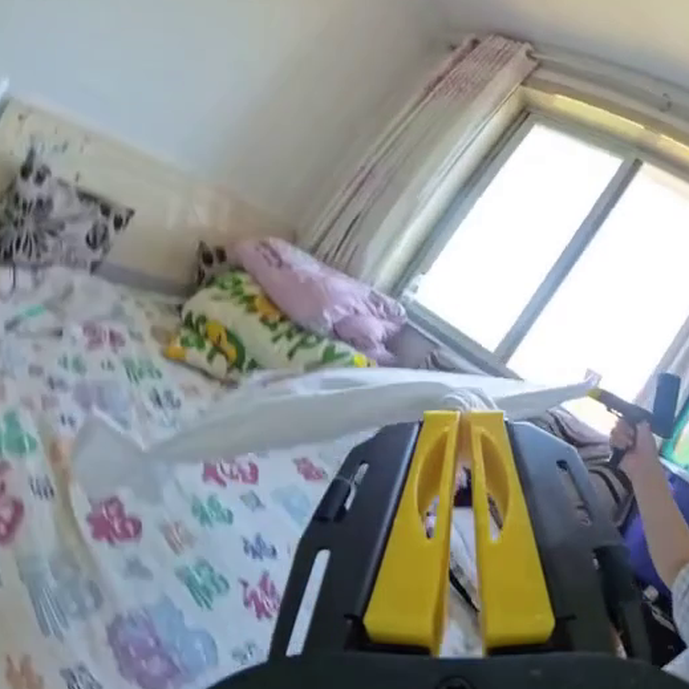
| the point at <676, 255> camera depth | 145 cm |
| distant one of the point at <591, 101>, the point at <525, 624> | the point at <591, 101> |
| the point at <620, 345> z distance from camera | 156 cm |
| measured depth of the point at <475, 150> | 219 cm |
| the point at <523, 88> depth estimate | 209 cm |
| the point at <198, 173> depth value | 208 cm |
